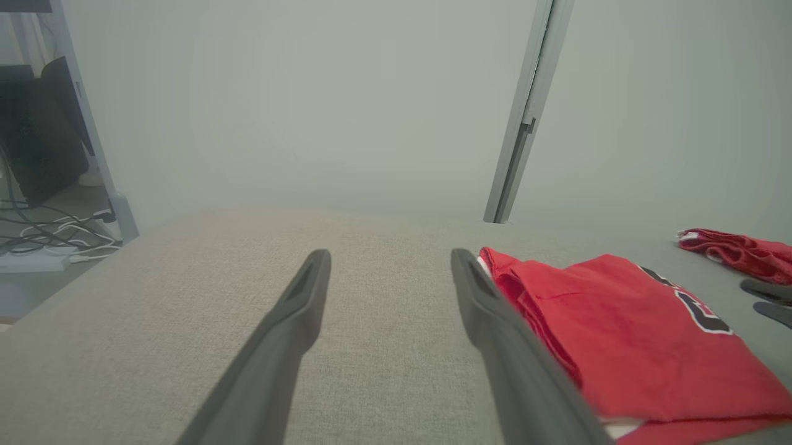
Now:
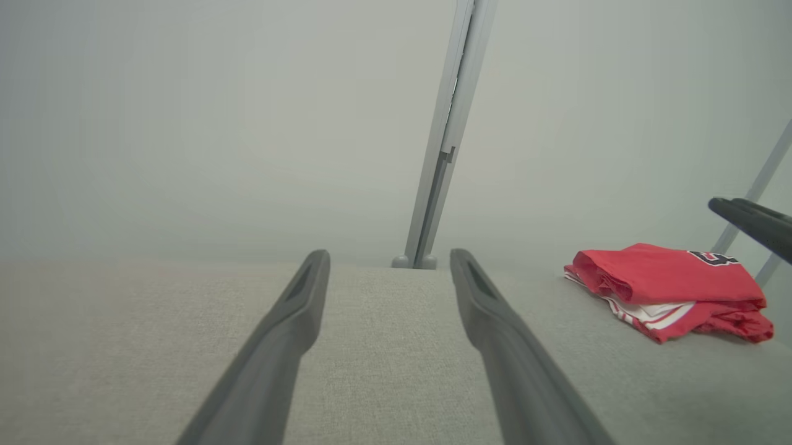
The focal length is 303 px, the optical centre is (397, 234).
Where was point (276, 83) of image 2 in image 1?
[381, 70]
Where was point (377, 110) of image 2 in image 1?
[464, 87]
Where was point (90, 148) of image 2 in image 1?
[245, 129]
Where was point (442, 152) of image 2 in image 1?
[522, 123]
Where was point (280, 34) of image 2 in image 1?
[386, 29]
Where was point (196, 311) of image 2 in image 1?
[346, 232]
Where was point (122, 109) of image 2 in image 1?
[269, 98]
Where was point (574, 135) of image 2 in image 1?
[662, 100]
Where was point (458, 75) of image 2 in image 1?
[541, 49]
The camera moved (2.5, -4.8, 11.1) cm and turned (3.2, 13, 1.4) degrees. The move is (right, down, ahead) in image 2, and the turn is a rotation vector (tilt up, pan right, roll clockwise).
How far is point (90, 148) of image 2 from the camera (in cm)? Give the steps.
In image 1: (245, 129)
Lens distortion: too large to triangulate
Depth by eye ≈ 48.2 cm
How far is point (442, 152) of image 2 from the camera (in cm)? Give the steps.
In image 1: (522, 123)
Lens distortion: small
With the camera's turn undone = (522, 123) rotated by (-3.2, -13, -1.4) degrees = (444, 146)
Parallax in y = 146 − 152 = -6 px, too small to triangulate
Depth by eye ≈ 64.8 cm
